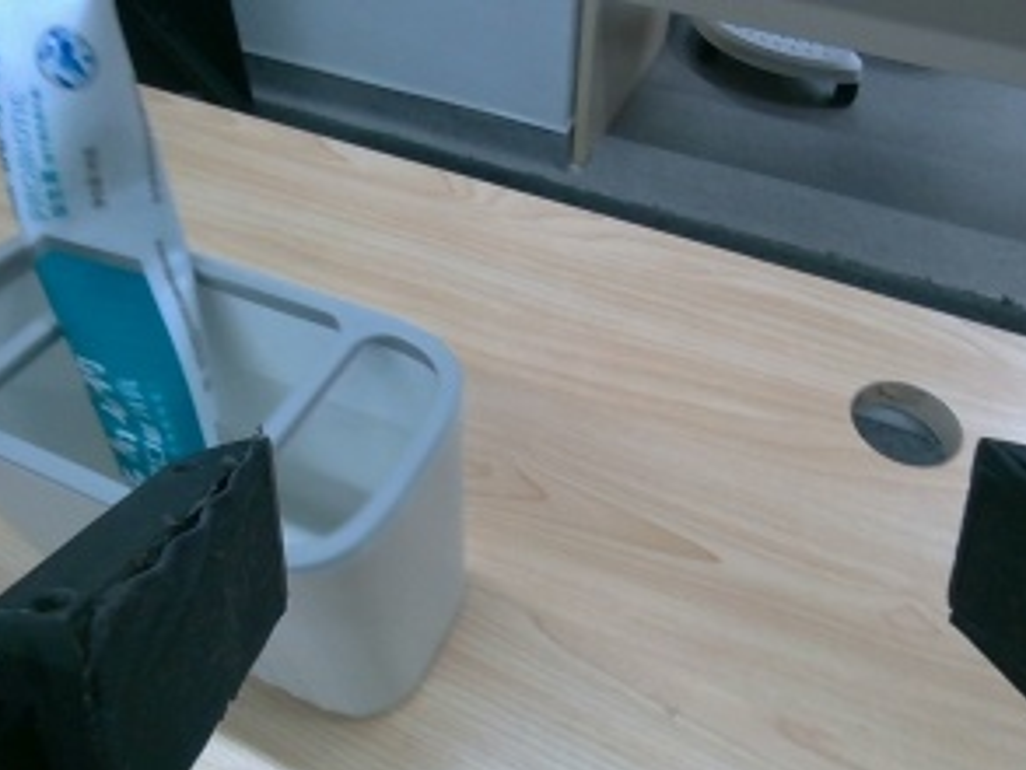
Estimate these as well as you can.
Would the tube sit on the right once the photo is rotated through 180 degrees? Yes
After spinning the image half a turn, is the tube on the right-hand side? Yes
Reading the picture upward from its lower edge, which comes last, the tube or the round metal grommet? The tube
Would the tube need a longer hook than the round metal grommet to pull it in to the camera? No
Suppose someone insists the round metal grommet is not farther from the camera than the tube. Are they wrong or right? Wrong
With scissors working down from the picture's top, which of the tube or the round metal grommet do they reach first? The tube
